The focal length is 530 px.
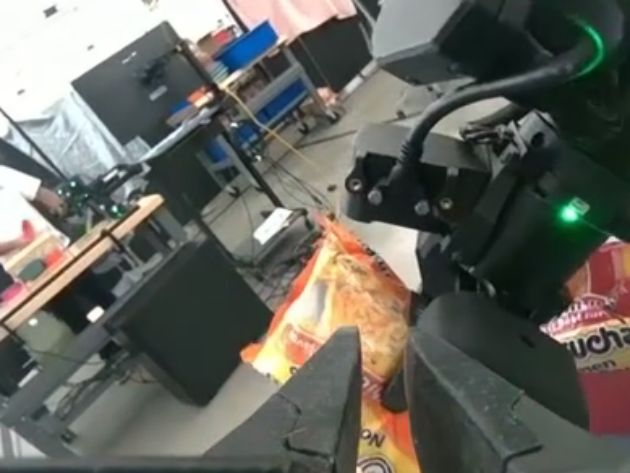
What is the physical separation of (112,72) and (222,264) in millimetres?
1368

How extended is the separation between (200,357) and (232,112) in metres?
1.652

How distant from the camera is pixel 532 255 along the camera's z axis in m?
0.206

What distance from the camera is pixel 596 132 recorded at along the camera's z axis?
182 mm

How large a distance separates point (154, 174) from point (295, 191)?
3.533 ft

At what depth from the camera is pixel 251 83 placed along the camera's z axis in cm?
553.8

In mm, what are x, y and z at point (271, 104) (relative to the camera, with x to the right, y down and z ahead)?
(-441, -1340, 5428)

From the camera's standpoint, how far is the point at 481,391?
0.242 feet

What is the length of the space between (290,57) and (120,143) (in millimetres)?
2962

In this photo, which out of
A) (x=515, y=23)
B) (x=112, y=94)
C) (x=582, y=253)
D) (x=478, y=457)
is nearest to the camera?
(x=478, y=457)

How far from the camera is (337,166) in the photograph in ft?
14.035

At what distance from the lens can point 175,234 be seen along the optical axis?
9.671 ft

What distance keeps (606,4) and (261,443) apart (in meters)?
0.157

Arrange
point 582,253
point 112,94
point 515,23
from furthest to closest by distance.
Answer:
point 112,94 → point 582,253 → point 515,23

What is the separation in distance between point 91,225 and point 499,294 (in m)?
3.247

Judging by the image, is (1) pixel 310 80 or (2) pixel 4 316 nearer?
(2) pixel 4 316

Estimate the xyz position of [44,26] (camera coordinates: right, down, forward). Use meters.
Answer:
(-2.369, -1.836, 4.737)

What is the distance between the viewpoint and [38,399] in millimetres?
2689

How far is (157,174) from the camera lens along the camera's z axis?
11.412 feet

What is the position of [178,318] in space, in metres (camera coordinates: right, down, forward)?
(-0.653, 0.396, 2.535)

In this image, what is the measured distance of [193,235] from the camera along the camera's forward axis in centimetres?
293.3

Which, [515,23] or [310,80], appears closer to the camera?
[515,23]

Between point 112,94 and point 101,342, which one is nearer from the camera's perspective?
point 101,342
